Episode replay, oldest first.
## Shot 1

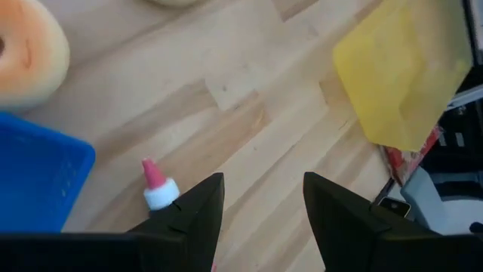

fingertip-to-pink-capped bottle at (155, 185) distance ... 125 mm
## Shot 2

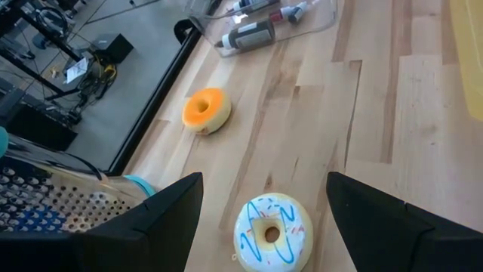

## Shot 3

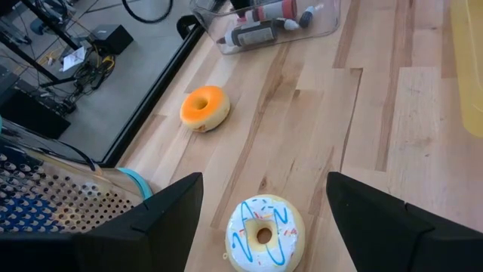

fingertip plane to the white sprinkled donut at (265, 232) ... 109 mm
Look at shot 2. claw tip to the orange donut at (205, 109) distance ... 301 mm
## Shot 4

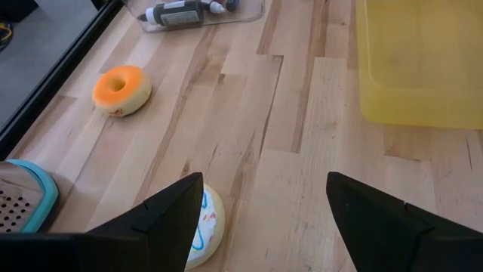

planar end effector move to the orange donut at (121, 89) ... Left by 181 mm, then up by 4 mm
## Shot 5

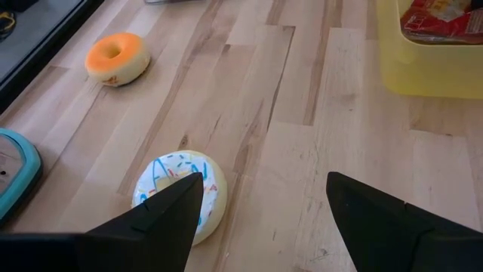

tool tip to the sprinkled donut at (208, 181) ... 99 mm
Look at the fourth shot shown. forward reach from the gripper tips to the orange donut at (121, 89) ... 243 mm
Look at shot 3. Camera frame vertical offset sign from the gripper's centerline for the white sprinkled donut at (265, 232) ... Down
